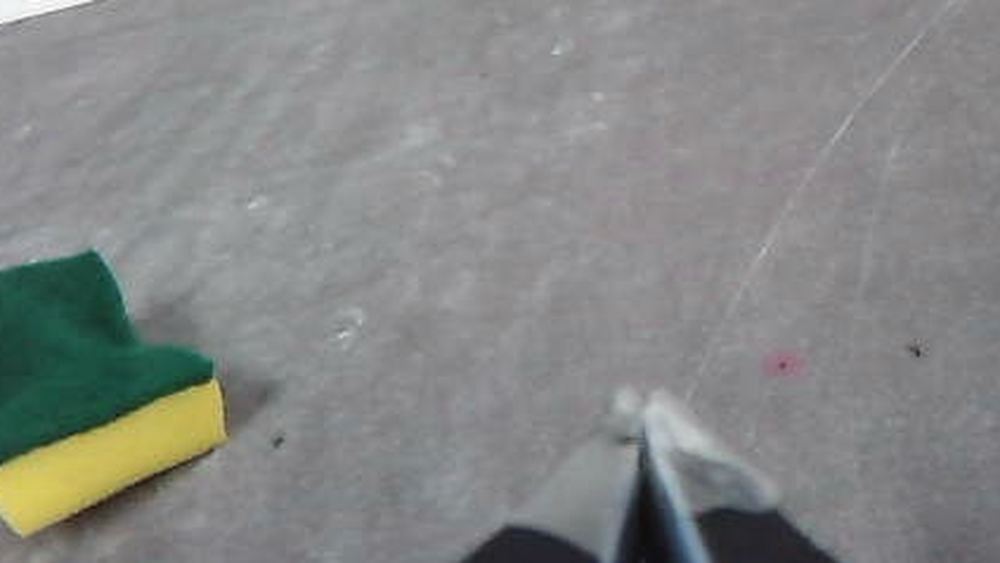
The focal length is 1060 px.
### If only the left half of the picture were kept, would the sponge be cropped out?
No.

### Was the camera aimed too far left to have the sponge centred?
No.

